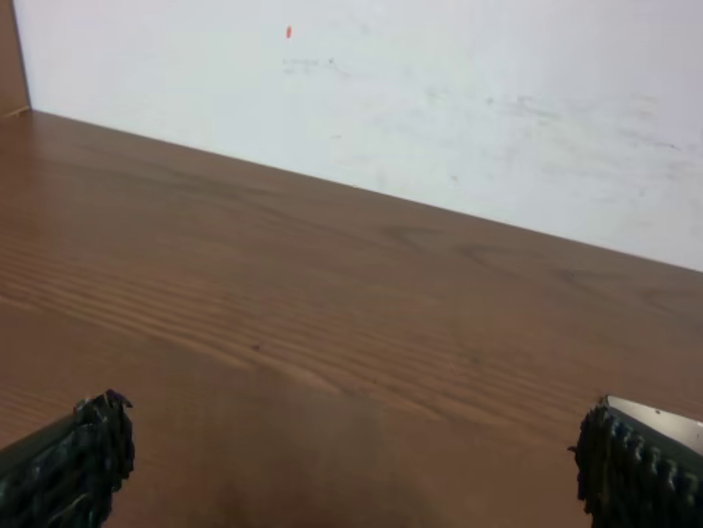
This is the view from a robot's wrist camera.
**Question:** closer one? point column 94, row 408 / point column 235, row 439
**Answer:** Point column 94, row 408.

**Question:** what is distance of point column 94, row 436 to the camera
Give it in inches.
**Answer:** 3.3 inches.

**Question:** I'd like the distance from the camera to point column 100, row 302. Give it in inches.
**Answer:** 13.8 inches.

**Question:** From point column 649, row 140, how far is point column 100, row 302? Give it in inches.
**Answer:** 22.1 inches.

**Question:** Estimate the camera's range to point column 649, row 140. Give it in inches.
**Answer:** 20.2 inches.

